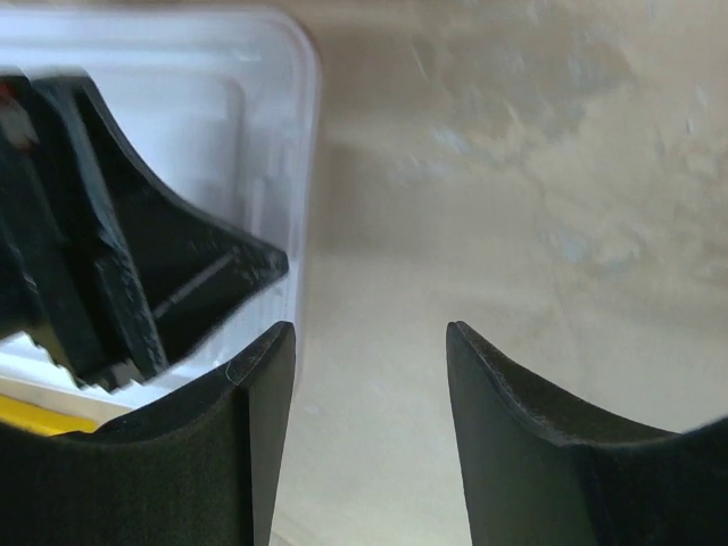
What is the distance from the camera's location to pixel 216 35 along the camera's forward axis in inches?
10.24

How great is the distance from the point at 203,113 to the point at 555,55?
178mm

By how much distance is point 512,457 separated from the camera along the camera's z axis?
0.252 ft

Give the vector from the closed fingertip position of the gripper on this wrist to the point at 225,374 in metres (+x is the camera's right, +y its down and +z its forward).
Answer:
(-0.030, 0.003, -0.048)

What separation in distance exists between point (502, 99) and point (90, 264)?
0.18 m

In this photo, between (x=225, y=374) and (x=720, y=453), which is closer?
(x=720, y=453)

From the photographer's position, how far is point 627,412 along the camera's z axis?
8.78 inches

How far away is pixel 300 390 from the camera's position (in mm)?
265

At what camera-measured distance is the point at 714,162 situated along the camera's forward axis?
0.21m

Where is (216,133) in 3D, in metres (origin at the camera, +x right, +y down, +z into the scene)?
(-0.078, -0.074, 0.265)

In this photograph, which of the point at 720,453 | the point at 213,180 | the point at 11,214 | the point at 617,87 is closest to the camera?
the point at 720,453

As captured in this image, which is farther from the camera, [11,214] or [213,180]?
[213,180]

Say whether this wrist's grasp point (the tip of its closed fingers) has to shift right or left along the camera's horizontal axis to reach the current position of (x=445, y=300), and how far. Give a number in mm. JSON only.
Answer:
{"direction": "right", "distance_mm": 38}

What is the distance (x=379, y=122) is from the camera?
242 mm

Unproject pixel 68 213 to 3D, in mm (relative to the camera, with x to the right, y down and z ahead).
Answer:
(-87, -18, 147)

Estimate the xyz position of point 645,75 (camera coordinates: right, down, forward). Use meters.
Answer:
(0.122, -0.085, 0.211)

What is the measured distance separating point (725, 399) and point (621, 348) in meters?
0.05

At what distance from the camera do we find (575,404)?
84 millimetres

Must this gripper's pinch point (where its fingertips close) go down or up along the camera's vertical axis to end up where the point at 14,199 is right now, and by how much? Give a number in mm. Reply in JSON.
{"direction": "up", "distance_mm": 37}

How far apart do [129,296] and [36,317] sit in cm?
2.6

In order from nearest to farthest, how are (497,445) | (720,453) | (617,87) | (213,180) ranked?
(720,453) < (497,445) < (617,87) < (213,180)

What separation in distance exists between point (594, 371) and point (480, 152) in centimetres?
11.5

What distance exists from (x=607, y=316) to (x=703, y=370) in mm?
47

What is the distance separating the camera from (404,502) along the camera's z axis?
0.26 meters

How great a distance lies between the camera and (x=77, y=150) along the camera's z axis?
13.9cm

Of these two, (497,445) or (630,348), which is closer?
(497,445)

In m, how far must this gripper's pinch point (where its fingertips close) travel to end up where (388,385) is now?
0.11
